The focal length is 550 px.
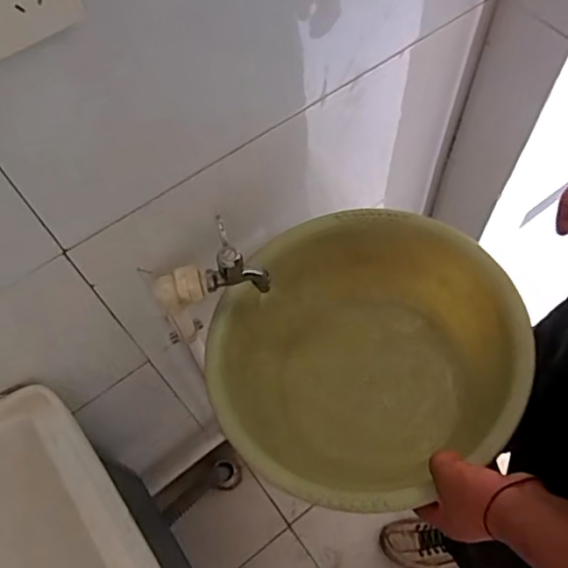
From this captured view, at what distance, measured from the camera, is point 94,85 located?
420mm

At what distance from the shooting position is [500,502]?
0.461m

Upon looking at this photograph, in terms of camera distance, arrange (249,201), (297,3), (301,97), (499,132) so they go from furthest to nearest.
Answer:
(499,132) > (249,201) > (301,97) > (297,3)

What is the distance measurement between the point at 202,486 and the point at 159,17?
1001 millimetres

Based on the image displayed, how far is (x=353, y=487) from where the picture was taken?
666 millimetres

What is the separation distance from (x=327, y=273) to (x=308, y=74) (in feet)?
0.902

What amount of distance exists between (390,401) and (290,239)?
248mm

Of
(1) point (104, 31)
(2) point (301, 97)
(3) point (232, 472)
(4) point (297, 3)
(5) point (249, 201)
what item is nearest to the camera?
(1) point (104, 31)

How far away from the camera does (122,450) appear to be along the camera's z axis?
42.16 inches

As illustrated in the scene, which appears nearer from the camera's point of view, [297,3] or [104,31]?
[104,31]

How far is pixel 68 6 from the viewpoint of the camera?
0.360 metres

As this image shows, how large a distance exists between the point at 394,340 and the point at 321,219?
0.191 metres

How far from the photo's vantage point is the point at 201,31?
460 millimetres

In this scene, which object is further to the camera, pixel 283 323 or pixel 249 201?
pixel 283 323

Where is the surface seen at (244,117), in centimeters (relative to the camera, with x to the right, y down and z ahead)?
(-3.9, -16.9, 55.6)

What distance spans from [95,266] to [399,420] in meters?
0.416

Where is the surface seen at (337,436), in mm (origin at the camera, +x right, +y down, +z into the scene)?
(67, 193, 699)

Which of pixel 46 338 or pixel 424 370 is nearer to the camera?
pixel 46 338

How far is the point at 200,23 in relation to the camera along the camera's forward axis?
455 mm

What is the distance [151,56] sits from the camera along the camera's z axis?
437 mm

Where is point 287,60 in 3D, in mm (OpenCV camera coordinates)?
(3, -221, 546)

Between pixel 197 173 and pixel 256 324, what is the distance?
0.238m

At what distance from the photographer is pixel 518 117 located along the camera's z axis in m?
0.811
